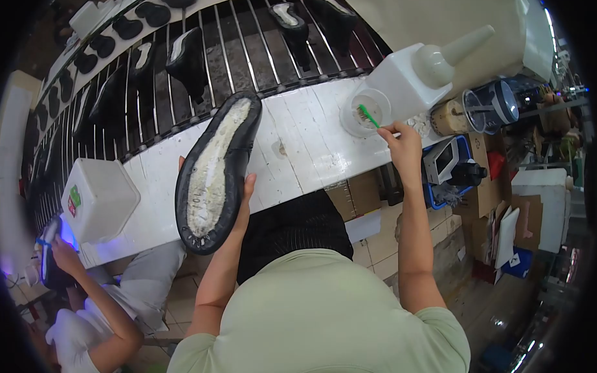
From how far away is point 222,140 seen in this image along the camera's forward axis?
246 millimetres

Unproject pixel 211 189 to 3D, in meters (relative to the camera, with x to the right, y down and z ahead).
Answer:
(-0.104, 0.004, 0.223)

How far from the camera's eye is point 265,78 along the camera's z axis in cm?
60.8

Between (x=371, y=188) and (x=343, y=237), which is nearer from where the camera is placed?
(x=343, y=237)

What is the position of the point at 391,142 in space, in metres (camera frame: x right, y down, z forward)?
(0.171, -0.080, 0.331)

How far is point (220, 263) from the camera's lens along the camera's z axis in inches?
12.43

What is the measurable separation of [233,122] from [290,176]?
189 millimetres

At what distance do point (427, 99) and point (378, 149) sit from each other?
173 millimetres

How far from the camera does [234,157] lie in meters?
0.250

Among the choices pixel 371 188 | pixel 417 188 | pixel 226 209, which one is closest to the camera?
pixel 226 209

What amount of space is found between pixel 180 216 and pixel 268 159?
0.791ft

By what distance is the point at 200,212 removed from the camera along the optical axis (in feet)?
0.706

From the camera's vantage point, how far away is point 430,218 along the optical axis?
4.350 ft

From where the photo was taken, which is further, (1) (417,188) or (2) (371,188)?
(2) (371,188)

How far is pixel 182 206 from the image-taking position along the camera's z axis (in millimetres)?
208

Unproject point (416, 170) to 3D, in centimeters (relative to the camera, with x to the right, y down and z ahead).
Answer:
(20.5, -2.8, 30.5)

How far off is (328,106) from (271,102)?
0.131 metres

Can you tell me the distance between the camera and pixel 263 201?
1.356 feet

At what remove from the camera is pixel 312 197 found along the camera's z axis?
55.3 cm

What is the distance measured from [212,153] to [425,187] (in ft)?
2.268

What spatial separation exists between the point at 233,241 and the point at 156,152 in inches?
11.50

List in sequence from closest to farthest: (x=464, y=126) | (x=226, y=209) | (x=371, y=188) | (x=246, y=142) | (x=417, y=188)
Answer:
(x=226, y=209)
(x=246, y=142)
(x=417, y=188)
(x=464, y=126)
(x=371, y=188)

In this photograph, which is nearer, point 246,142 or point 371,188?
point 246,142
